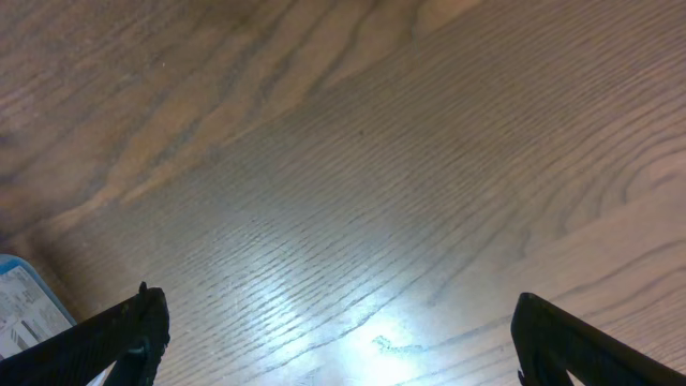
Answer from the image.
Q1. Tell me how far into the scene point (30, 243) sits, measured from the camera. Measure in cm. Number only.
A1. 23.0

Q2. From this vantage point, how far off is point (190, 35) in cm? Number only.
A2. 21.0

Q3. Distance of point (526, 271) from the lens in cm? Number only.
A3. 25.8

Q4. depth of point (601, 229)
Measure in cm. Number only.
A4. 25.5

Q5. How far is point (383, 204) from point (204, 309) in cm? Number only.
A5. 14.8

